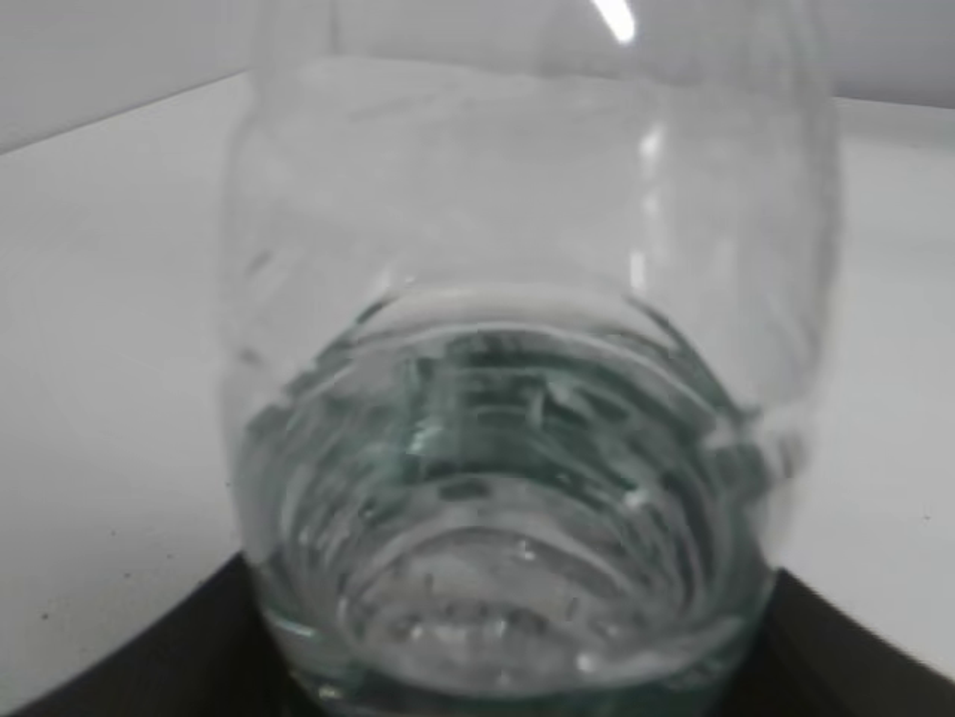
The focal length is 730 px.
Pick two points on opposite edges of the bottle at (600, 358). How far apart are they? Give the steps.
Real span ≈ 20.5 cm
Endpoints: (230, 358), (819, 358)
Apparent span = 819 − 230 = 589 px
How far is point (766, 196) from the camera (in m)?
0.38
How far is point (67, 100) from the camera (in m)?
0.45
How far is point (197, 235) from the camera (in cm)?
33.1
